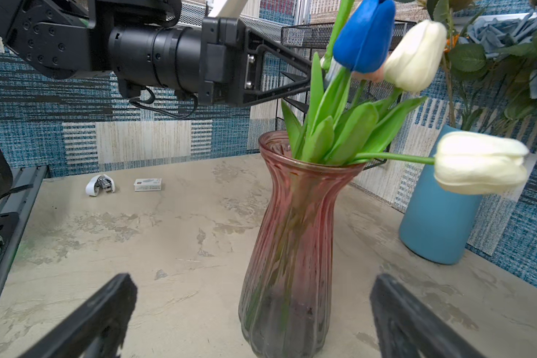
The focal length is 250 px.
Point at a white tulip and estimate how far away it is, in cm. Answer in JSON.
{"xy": [478, 160], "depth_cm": 14.1}
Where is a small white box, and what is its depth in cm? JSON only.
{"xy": [143, 183], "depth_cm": 56.3}
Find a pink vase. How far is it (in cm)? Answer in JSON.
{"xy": [285, 298], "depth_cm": 24.1}
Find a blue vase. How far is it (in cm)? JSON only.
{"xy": [439, 217], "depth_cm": 40.9}
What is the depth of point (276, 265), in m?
0.24
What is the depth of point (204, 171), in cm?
68.3
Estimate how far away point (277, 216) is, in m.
0.23
